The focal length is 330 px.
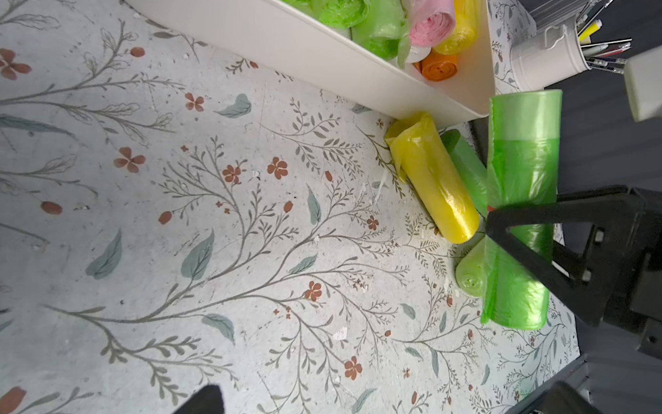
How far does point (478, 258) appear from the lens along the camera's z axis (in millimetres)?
356

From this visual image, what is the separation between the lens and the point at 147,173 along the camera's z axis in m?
0.215

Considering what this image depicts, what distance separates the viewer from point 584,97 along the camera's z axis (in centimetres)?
64.3

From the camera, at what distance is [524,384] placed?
443 millimetres

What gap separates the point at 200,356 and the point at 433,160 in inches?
9.75

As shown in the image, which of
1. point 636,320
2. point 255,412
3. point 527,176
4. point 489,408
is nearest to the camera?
point 636,320

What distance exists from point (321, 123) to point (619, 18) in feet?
2.449

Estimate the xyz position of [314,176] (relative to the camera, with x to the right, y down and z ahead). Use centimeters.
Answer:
(-1.2, -2.4, 28.5)

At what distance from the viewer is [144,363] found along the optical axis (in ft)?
0.653

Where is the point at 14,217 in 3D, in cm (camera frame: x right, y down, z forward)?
(-14.8, 0.5, 18.1)

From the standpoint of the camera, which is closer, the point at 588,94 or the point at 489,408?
the point at 489,408

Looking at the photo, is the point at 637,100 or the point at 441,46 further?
the point at 441,46

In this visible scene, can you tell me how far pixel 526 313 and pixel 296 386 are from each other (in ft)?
0.559

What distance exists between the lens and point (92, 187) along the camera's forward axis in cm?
20.0

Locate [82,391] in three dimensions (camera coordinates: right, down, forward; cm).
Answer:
(-12.2, 8.7, 18.4)

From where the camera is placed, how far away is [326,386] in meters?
0.260

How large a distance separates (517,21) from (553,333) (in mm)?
584

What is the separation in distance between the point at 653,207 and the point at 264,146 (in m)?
0.241

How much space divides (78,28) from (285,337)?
21.5cm

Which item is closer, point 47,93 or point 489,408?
point 47,93

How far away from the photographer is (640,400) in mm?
529

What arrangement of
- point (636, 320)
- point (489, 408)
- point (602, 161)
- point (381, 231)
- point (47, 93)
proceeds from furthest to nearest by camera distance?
point (602, 161) → point (489, 408) → point (381, 231) → point (47, 93) → point (636, 320)

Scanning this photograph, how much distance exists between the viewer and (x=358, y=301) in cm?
29.0
